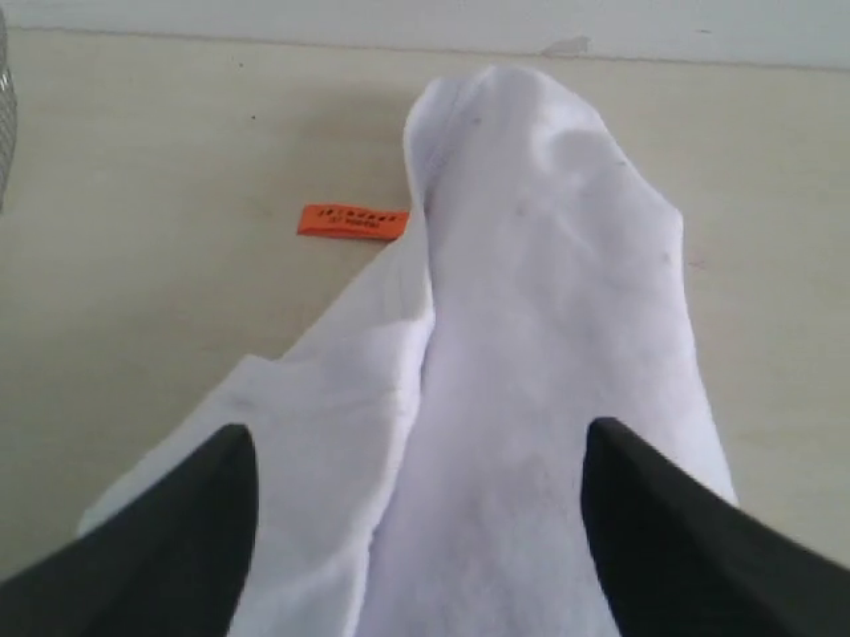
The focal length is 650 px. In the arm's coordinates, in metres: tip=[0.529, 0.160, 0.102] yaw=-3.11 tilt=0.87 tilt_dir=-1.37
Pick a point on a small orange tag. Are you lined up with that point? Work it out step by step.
Small orange tag: pixel (323, 219)
Spot straight below the gripper: (475, 544)
Gap right in the picture ≈ -0.062 m
Gap up in the picture ≈ 0.132 m
Picture right, in the arm's axes = (cos(yaw), sin(yaw)) = (cos(-3.11), sin(-3.11)) = (-1.000, -0.032)
Picture up, in the arm's axes = (-sin(yaw), cos(yaw)) = (0.032, -1.000)
Move = gap right * picture right + gap up * picture up = -0.062 * (-1.000, -0.032) + 0.132 * (0.032, -1.000) = (0.066, -0.130) m
Target = tip + move = (0.529, 0.160) + (0.066, -0.130) = (0.595, 0.030) m
Distance to move = sqrt(0.066^2 + (-0.130)^2) = 0.146 m
Lined up (within 0.02 m)? 0.146 >= 0.02, so no
